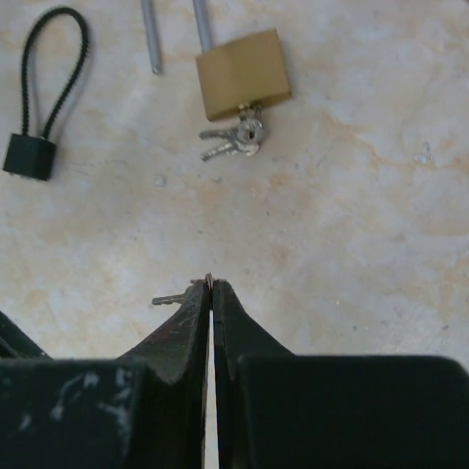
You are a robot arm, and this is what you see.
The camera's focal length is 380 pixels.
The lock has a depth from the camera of 0.243 metres.
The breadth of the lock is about 0.056 metres.
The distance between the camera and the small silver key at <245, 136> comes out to 0.250 metres.
